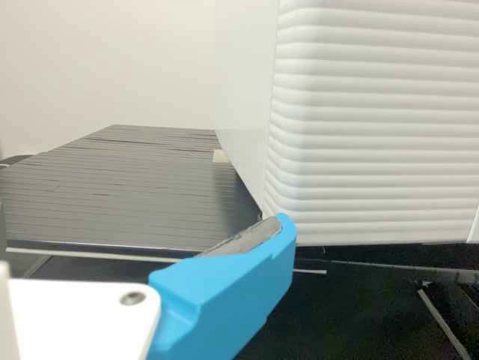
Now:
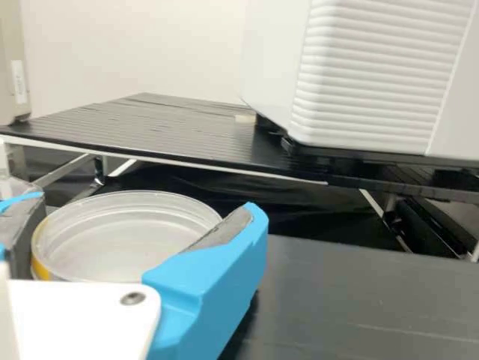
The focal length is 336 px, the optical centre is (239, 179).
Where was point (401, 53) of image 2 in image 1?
[423, 106]
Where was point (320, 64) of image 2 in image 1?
[297, 132]
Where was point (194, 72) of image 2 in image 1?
[169, 97]
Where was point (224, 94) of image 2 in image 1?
[205, 118]
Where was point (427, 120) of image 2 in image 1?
[467, 196]
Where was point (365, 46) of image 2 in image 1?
[366, 100]
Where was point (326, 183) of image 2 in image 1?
[326, 272]
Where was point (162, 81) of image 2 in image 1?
[135, 109]
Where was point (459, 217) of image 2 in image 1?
out of view
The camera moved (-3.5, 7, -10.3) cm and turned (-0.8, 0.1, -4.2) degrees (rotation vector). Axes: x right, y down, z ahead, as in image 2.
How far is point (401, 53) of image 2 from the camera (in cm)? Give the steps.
In image 1: (423, 106)
Lens distortion: small
With the camera's turn undone = (423, 106) rotated by (0.8, -0.1, 4.2) degrees = (428, 115)
Shift in y = 115 - 53 = 62 px
Pixels from centre = 115 - 179 = -64 px
Depth = (focal length × move down - pixels from centre × move ahead) / shift = (336 × 7 - (-64) × (-10.3)) / 62 = (2352 - 659.2) / 62 = 1692.8 / 62 = 27.3 cm
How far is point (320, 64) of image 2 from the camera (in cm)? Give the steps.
In image 1: (297, 132)
Lens distortion: small
With the camera's turn undone = (297, 132) rotated by (0.8, -0.1, 4.2) degrees = (300, 132)
Shift in y = 132 - 64 = 68 px
Pixels from centre = 132 - 179 = -47 px
Depth = (focal length × move down - pixels from centre × move ahead) / shift = (336 × 7 - (-47) × (-10.3)) / 68 = (2352 - 484.1) / 68 = 1867.9 / 68 = 27.5 cm
